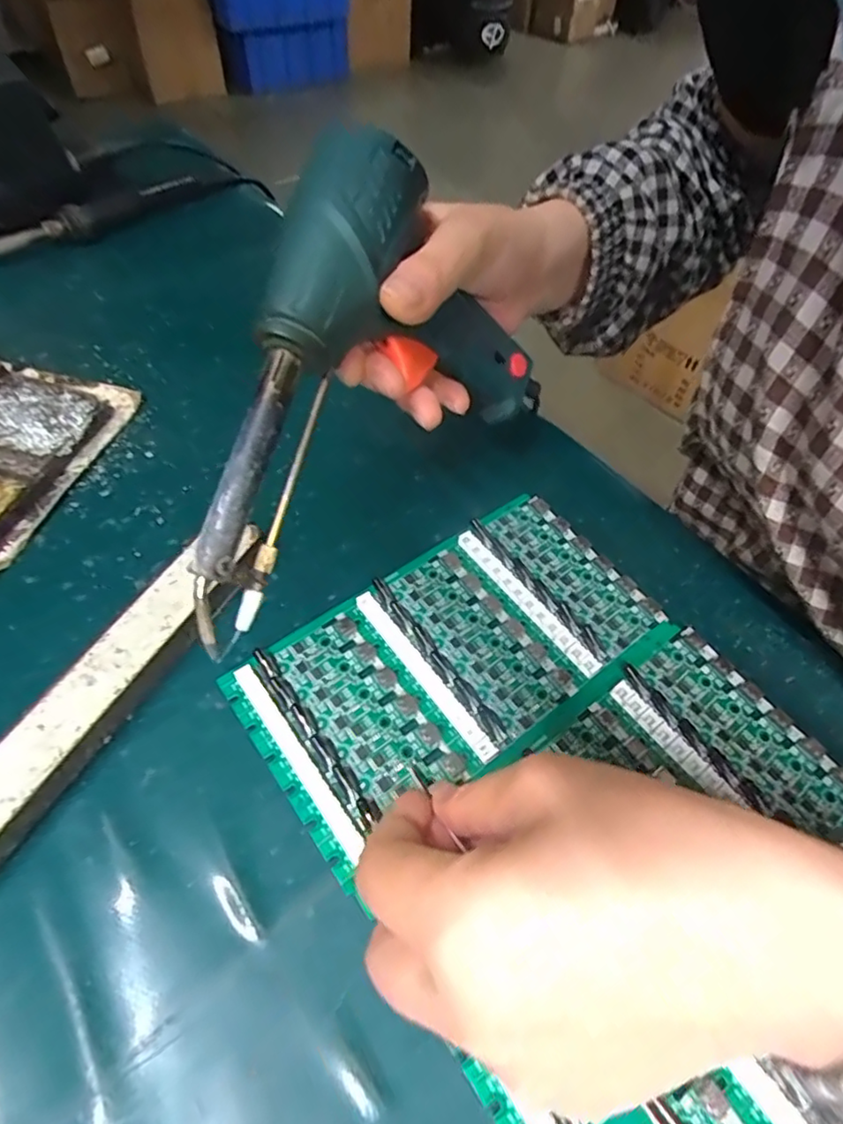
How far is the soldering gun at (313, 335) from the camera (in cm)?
22.7
